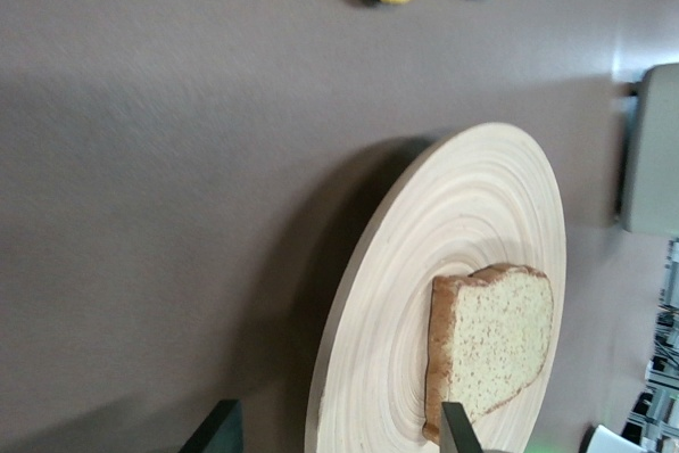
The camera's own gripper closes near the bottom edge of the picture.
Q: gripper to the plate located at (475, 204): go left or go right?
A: right
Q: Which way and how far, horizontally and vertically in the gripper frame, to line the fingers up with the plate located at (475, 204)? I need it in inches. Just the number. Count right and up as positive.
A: (3.2, 3.7)
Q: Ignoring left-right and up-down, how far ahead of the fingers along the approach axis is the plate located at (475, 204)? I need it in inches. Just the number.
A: 5.4
